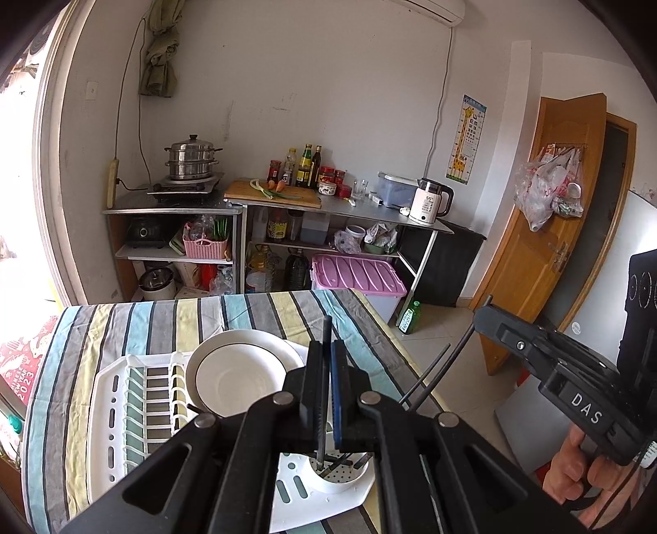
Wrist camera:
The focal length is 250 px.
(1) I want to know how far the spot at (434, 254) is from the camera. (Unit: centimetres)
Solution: 170.4 cm.
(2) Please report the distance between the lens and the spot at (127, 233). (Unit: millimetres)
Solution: 1033 mm.
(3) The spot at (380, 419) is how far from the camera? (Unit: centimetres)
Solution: 6.8 cm.
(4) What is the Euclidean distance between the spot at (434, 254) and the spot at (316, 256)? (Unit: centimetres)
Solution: 85.9 cm.
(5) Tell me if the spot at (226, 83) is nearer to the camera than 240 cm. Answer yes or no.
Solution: Yes.
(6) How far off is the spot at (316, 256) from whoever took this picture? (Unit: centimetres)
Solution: 155.5 cm.
